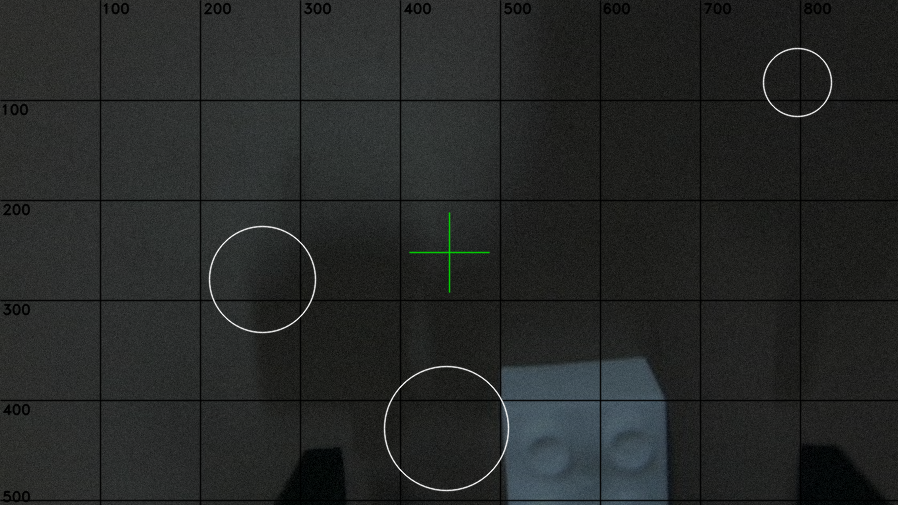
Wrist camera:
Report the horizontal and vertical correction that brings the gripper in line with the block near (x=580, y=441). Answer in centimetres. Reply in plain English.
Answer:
Adjust 0.1 centimetres right and 0.6 centimetres up.
